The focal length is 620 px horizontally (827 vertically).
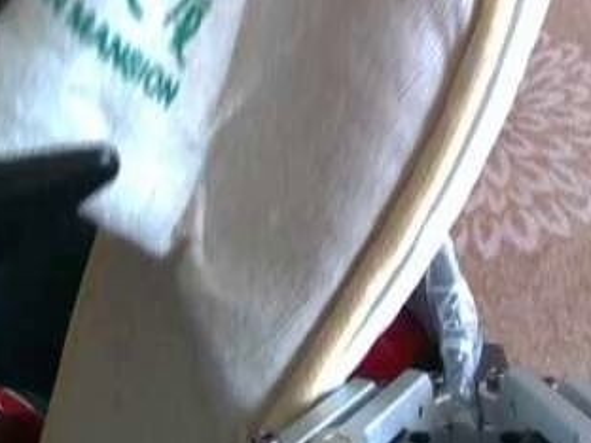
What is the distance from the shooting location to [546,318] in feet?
2.023

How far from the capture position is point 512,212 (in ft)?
2.358

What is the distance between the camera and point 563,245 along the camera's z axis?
67.3 cm

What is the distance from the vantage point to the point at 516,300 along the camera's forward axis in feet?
2.100

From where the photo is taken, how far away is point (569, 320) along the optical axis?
2.004 ft

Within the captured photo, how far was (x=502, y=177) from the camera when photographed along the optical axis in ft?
2.485
